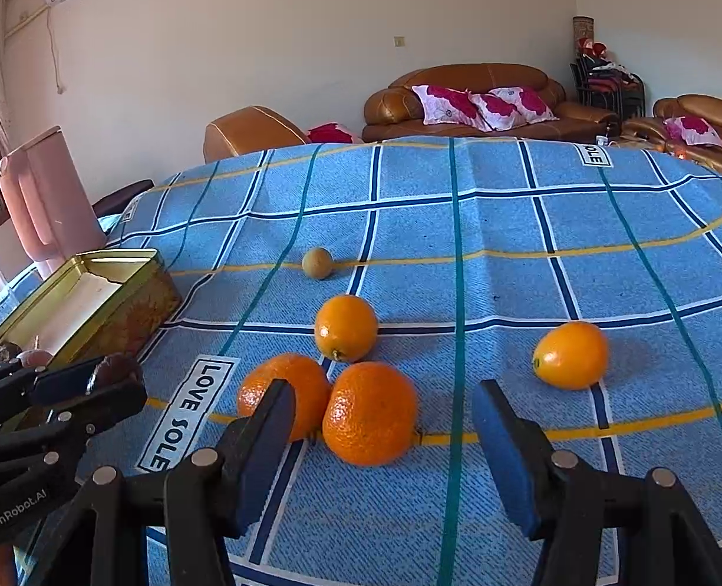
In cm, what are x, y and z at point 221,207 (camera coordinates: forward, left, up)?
(40.3, 16.8, 10.2)

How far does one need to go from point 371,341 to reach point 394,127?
7.836 ft

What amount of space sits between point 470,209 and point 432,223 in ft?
0.119

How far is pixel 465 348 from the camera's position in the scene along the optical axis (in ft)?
0.656

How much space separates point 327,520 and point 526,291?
0.616ft

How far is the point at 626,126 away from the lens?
88.24 inches

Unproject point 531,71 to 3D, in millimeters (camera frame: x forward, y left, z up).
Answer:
(2599, -1533, 2047)

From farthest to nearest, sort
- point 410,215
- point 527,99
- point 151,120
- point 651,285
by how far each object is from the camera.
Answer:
point 527,99 → point 151,120 → point 410,215 → point 651,285

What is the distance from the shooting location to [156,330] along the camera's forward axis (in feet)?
0.893

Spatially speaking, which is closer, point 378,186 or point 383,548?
point 383,548

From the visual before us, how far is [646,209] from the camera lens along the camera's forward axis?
0.249m

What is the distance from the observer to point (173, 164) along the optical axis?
215.5 centimetres

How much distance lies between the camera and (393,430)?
0.136 metres

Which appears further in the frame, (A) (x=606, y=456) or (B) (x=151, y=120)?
(B) (x=151, y=120)

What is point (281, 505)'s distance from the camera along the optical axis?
0.142m

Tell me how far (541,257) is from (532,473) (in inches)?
8.83

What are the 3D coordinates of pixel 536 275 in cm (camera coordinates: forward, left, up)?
(24.1, -12.7, 1.3)

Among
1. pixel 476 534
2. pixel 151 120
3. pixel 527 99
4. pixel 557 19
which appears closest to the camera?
pixel 476 534

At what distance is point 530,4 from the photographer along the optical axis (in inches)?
97.69

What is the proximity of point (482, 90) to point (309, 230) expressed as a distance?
279.2 cm

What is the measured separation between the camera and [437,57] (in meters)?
2.513

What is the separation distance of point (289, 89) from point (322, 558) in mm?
2676

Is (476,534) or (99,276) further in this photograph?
(99,276)
